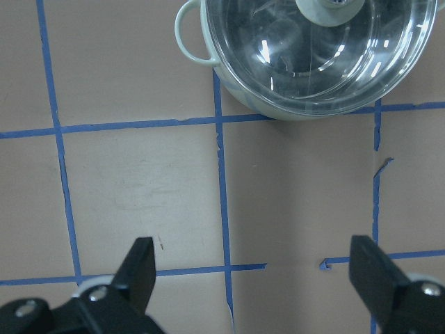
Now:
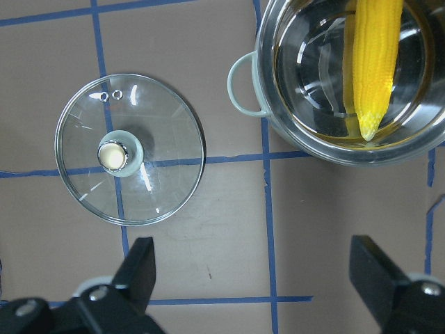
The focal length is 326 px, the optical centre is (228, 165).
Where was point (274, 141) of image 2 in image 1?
[227, 104]
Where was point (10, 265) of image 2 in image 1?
out of view
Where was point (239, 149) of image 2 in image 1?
[191, 112]
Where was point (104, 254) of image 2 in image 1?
[45, 226]
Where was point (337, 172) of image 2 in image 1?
[289, 136]
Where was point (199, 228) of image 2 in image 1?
[150, 196]
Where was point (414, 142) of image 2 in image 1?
[360, 93]
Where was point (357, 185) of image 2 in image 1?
[309, 149]
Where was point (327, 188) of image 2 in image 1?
[279, 152]
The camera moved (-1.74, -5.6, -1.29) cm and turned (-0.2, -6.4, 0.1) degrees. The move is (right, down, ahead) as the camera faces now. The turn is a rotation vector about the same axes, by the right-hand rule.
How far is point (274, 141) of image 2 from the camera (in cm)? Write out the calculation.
Match in image 1: (227, 104)
Lens distortion: small
With the camera's turn undone = (227, 104) rotated by (0.2, 6.4, -0.1) degrees = (263, 102)
Disparity in y = 102 − 141 = -39 px
Pixels from centre = 102 − 165 = -63 px
Depth = (focal length × move down − pixels from centre × move ahead) ÷ disparity = (326 × (-5.6) − (-63) × (-1.29)) ÷ (-39) = (-1825.6 − 81.27) ÷ (-39) = -1906.87 ÷ (-39) = 48.9 cm
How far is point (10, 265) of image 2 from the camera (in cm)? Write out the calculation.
Match in image 1: out of view, so can't triangulate
Depth ≈ 56.3 cm
